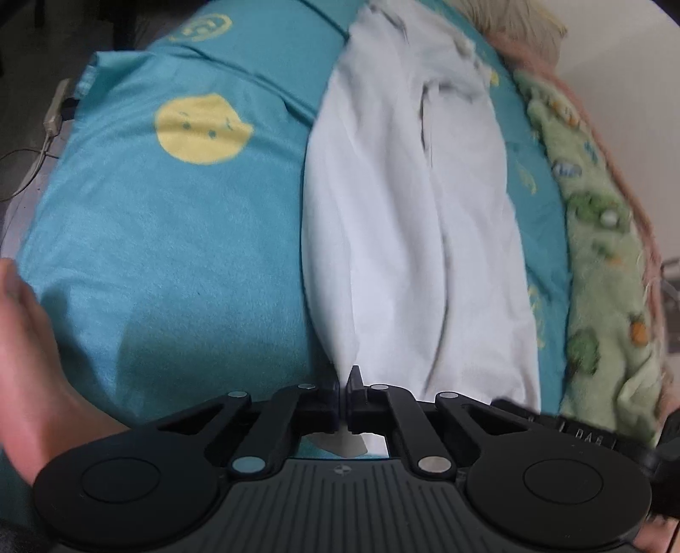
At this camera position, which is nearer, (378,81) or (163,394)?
(163,394)

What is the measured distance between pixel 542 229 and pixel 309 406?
0.565 meters

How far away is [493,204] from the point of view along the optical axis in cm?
31.3

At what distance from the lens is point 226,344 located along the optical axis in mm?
174

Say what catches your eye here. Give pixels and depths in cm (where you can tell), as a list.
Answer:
- white shirt (404, 234): 22.9 cm
- green patterned blanket (603, 255): 41.9 cm
- beige pillow (510, 16)
- teal smiley bedsheet (169, 255): 16.9 cm
- power strip (55, 111)

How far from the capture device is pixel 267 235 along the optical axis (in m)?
0.202

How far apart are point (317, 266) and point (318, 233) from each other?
2.2 centimetres

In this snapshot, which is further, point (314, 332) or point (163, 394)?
point (314, 332)

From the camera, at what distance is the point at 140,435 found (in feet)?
0.205

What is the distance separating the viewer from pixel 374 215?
0.227 meters

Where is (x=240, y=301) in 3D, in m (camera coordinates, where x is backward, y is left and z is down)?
(-0.184, 0.061, 0.003)

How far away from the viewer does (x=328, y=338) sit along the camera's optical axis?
0.170m

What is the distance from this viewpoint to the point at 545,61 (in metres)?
0.766

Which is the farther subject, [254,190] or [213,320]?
[254,190]

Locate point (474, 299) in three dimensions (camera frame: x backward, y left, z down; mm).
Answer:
(-259, -114, 2)

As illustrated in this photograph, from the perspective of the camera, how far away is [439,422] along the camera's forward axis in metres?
0.091

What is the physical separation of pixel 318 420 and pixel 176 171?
0.601ft

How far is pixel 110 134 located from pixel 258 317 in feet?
0.596
